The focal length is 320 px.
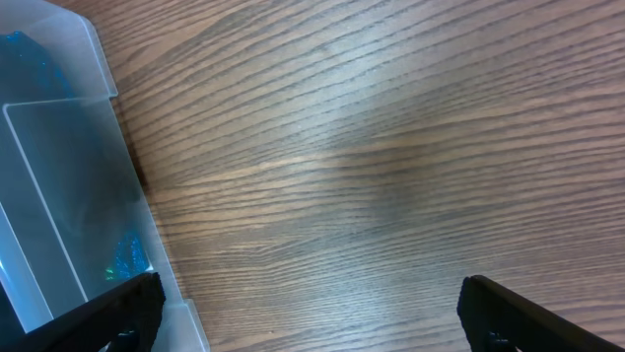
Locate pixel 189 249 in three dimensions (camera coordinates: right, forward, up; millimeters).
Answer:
(-118, 305, -71)

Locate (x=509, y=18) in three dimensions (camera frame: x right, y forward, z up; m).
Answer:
(0.131, 0.212, 0.105)

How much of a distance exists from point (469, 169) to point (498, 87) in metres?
0.06

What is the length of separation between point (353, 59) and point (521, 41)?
11.3 cm

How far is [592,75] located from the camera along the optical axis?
211 millimetres

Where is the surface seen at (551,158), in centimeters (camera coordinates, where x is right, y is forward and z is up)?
(17.1, 22.7, 1.3)

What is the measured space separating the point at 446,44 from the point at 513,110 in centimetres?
6.7

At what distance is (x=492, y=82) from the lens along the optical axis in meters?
0.22

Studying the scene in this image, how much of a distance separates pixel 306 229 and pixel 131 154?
175 mm

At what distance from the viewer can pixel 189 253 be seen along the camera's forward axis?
30.6 centimetres

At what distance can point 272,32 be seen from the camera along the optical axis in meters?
0.24

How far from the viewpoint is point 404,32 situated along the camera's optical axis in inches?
8.89

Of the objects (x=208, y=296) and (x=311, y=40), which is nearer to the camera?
(x=311, y=40)

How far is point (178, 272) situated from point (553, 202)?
328 millimetres

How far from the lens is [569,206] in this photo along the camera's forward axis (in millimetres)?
233

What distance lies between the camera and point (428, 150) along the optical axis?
242 mm

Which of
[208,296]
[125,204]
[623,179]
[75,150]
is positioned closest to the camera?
[623,179]

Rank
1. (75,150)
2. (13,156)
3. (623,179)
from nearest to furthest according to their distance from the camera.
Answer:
(13,156), (623,179), (75,150)

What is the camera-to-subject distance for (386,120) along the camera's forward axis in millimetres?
243

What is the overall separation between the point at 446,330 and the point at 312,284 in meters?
0.12

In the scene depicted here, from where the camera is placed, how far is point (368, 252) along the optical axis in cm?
27.1
